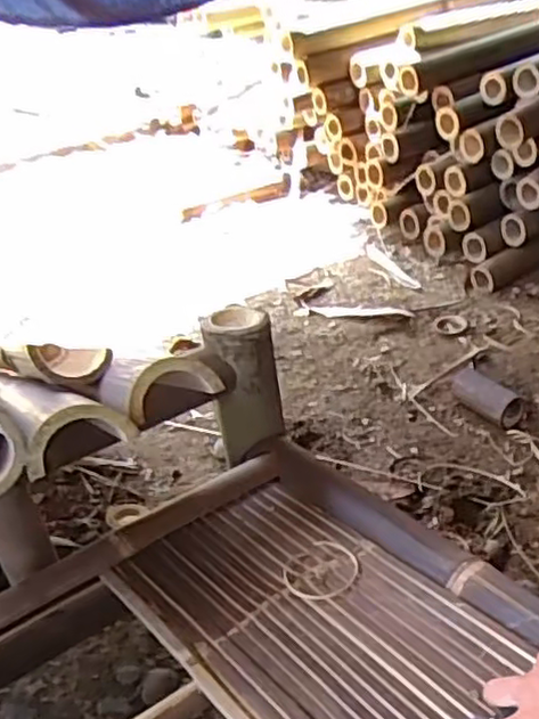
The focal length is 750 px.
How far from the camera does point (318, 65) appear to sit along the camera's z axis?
2.245 meters

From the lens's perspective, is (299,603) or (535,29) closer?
(299,603)

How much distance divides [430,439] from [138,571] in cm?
80.4

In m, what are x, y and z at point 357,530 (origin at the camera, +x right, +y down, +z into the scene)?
(0.091, 0.179, 0.764)

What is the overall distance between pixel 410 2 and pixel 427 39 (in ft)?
0.724

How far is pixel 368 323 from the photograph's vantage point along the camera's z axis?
1.853m

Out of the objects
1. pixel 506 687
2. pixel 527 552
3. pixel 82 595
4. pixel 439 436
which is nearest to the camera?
pixel 506 687

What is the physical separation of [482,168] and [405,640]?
1540mm

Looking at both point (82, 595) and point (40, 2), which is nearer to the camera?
point (82, 595)

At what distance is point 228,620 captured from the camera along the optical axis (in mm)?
675

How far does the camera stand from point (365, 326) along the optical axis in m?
1.848

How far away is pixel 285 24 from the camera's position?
95.22 inches

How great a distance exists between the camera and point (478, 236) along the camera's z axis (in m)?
1.908

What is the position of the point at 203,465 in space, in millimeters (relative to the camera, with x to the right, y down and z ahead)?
(-125, 208, 1457)

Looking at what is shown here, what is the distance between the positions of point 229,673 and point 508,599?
25.8 centimetres

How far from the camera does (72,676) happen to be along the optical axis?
1.028 meters

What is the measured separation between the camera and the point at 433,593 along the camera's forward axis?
2.174ft

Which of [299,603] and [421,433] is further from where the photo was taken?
[421,433]

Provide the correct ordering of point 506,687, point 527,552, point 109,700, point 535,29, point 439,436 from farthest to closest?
point 535,29 → point 439,436 → point 527,552 → point 109,700 → point 506,687

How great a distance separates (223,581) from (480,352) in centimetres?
109.8

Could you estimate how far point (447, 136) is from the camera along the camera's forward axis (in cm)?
195.0

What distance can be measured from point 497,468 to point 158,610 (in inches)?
32.14

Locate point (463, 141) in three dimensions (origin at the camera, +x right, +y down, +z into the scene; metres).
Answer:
(0.478, -0.515, 1.929)
